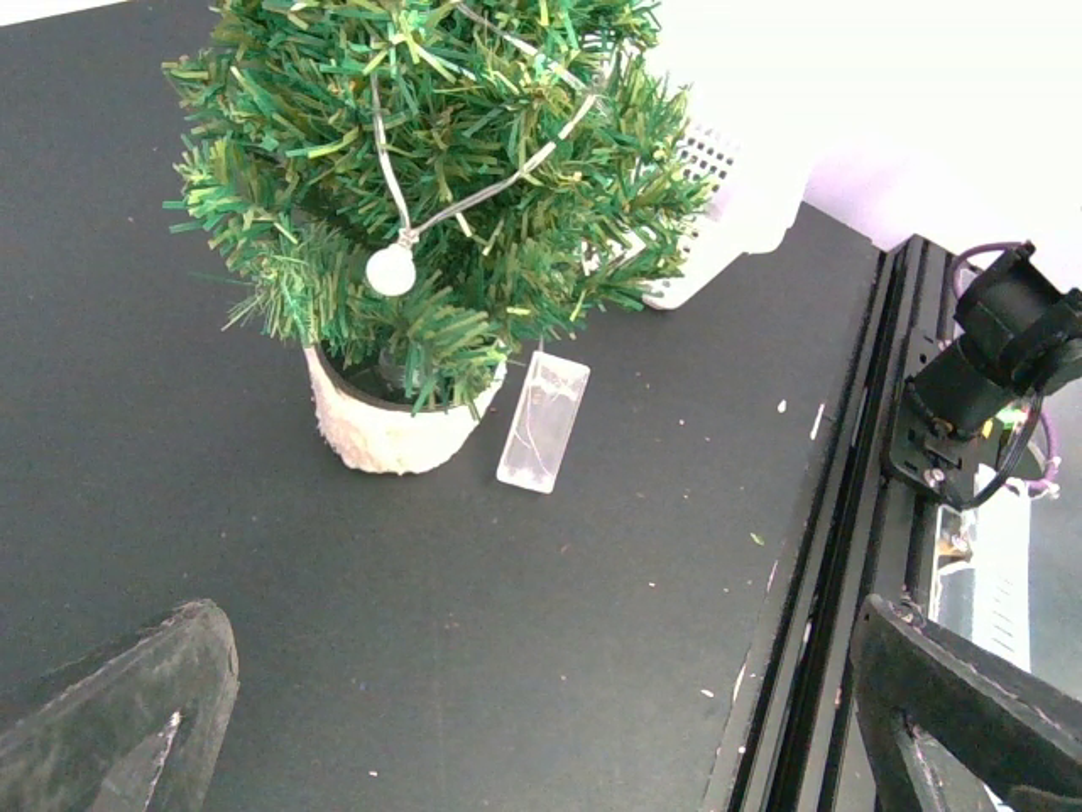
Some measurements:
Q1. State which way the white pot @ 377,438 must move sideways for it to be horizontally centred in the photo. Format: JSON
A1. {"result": "right"}

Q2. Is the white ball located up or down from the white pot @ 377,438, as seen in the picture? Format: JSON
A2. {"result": "up"}

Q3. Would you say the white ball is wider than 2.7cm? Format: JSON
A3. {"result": false}

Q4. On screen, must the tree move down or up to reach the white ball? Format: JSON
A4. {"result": "down"}

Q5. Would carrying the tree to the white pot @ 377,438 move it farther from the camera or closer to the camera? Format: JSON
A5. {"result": "farther"}

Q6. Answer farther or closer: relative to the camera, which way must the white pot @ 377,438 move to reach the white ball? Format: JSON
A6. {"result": "closer"}

